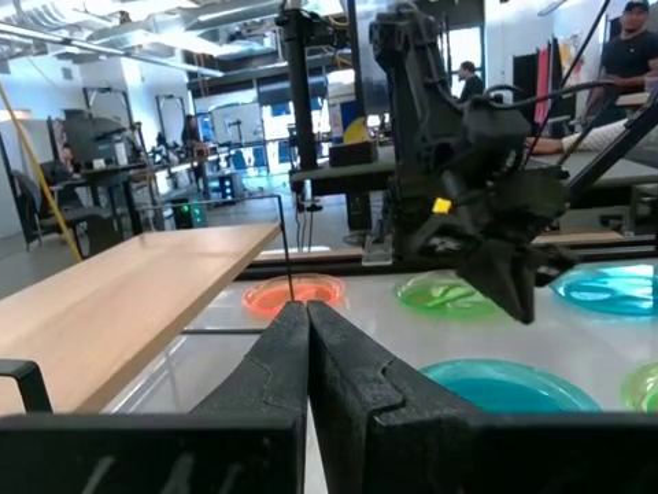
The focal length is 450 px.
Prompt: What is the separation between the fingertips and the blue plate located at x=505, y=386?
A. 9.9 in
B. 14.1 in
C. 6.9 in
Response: B. 14.1 in

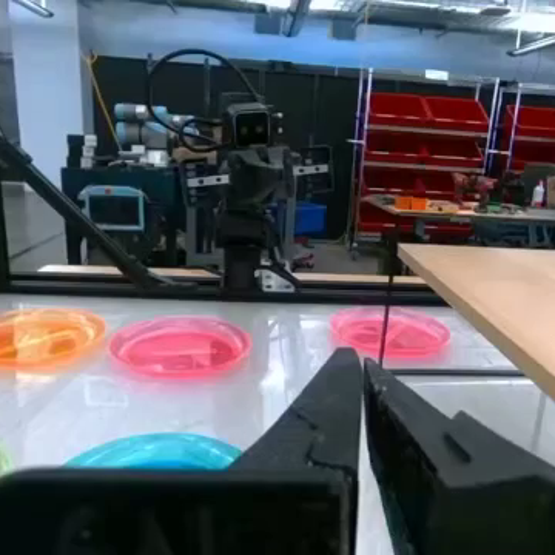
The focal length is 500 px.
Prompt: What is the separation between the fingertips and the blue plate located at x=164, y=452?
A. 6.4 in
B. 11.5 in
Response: B. 11.5 in

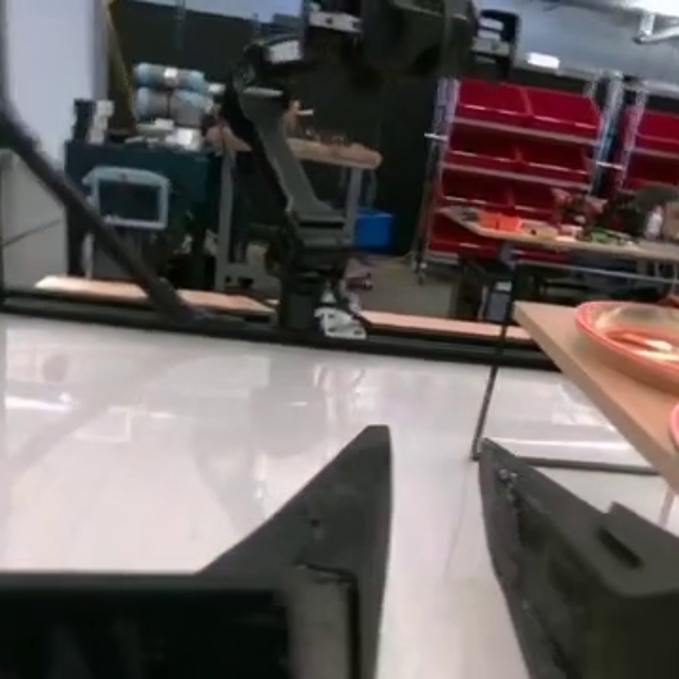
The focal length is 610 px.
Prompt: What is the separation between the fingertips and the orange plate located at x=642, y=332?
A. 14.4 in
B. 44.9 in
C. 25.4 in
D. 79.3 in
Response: A. 14.4 in

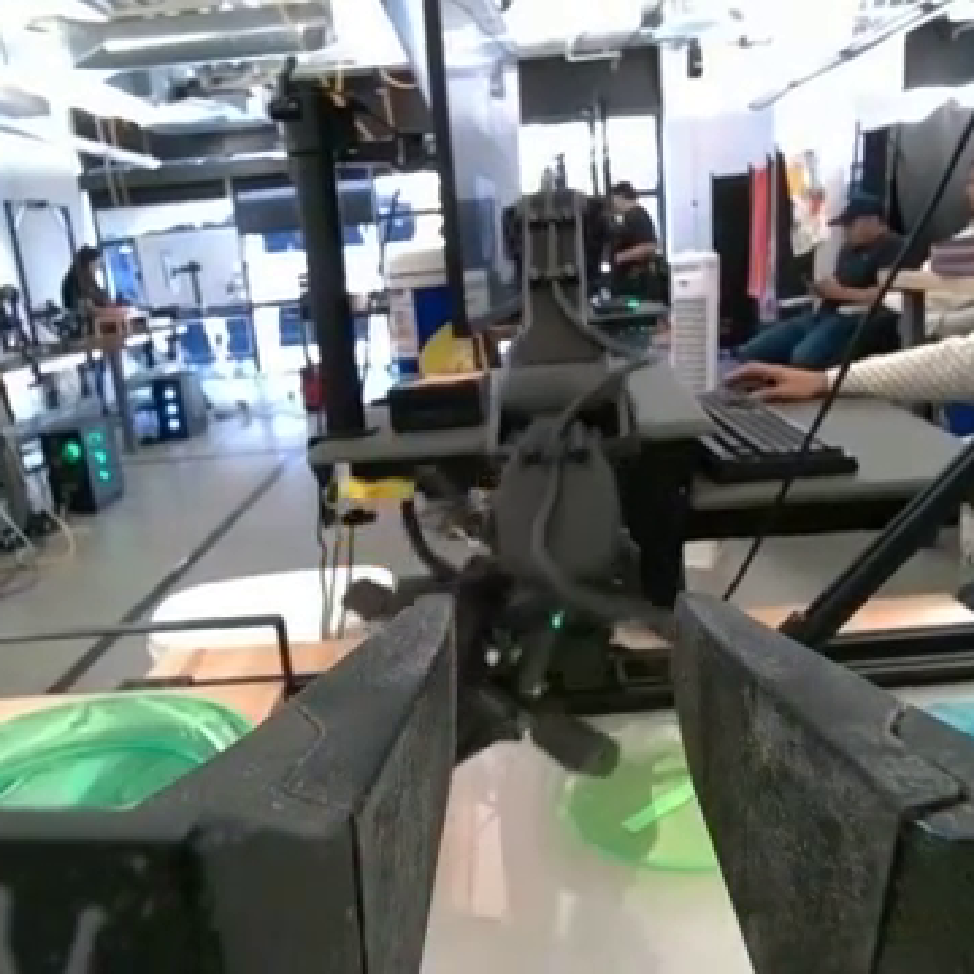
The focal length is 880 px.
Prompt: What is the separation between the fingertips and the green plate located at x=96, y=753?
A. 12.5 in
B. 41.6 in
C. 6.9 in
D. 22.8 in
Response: A. 12.5 in

